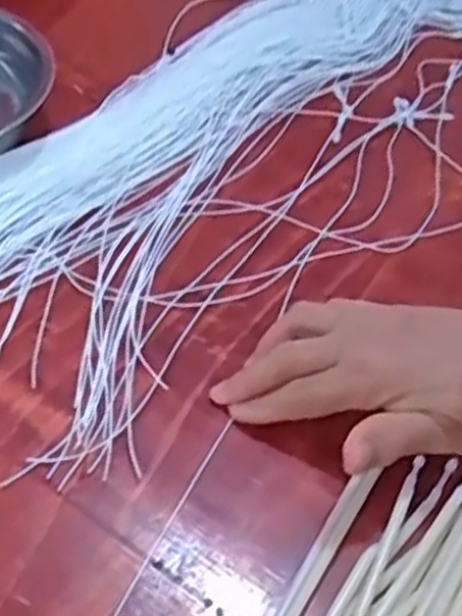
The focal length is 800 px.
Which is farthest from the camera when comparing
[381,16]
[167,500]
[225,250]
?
[381,16]

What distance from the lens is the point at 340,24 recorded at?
674mm

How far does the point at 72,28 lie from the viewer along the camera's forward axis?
25.74 inches

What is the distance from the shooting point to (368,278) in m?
0.502

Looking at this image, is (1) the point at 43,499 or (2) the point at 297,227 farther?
(2) the point at 297,227

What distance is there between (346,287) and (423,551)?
0.176 meters

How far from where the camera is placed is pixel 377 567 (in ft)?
1.227

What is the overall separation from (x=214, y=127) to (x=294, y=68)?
0.302ft

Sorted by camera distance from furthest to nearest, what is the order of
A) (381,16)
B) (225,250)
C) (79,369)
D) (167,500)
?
(381,16)
(225,250)
(79,369)
(167,500)

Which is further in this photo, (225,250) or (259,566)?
(225,250)

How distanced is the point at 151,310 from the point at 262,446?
111mm

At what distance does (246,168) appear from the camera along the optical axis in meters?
0.555

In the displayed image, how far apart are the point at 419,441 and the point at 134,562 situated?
0.148 m

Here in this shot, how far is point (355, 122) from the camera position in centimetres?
60.3

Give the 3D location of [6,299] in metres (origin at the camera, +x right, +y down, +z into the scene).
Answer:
(-0.134, -0.005, 0.471)

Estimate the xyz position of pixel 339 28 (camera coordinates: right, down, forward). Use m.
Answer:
(0.084, -0.219, 0.672)

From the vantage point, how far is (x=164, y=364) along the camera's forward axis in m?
0.454

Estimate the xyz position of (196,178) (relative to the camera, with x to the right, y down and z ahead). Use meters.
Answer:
(-0.024, -0.086, 0.556)

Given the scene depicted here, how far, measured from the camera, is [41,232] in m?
0.512

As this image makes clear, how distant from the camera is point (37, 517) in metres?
0.387

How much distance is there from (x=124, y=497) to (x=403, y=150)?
0.332 metres

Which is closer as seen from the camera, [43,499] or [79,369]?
[43,499]

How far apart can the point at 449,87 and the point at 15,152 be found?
32.8 centimetres
